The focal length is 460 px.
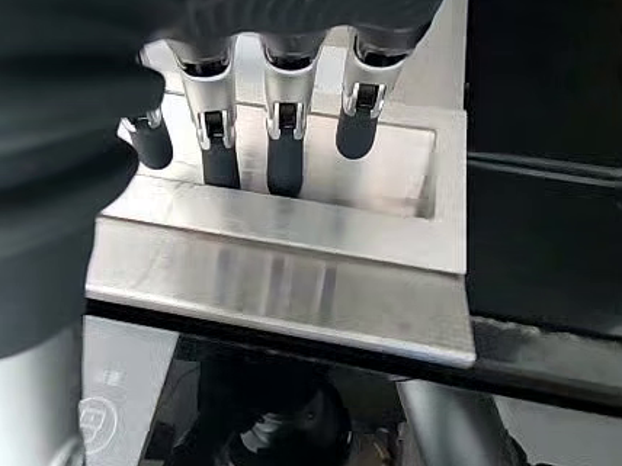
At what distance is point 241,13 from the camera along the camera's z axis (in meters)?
0.075

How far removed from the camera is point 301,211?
157mm

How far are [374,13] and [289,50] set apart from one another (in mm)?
38

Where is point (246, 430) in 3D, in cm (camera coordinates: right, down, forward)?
(-2.3, 7.1, 16.5)

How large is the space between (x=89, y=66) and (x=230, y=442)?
0.148m

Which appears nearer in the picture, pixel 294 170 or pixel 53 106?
pixel 53 106

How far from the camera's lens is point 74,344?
65 mm

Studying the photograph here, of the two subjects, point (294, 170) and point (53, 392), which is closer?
point (53, 392)

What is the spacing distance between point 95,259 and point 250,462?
0.296 ft

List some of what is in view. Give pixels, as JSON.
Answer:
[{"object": "dishwasher", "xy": [579, 112]}]

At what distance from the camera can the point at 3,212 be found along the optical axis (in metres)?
0.045

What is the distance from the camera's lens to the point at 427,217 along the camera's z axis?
0.532 feet

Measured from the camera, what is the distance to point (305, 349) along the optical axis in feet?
0.461

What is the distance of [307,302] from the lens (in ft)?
0.458

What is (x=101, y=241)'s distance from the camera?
14.2cm

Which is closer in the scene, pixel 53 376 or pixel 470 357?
pixel 53 376

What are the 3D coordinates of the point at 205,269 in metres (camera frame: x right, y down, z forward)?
(-0.033, 0.012, 0.143)

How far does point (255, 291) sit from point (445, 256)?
6.0cm
